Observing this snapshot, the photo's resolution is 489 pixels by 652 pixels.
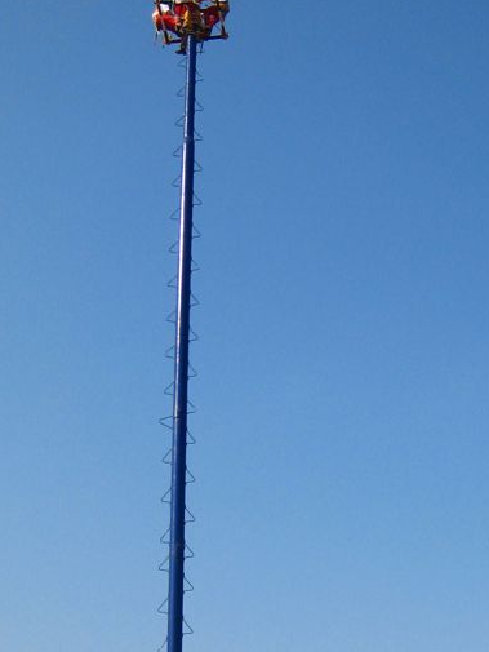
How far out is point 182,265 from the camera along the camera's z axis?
596 inches

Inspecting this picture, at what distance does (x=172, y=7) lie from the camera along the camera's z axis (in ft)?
52.4

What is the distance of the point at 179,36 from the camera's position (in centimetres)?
1614

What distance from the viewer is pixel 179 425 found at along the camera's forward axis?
46.2ft

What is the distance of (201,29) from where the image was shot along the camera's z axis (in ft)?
52.6
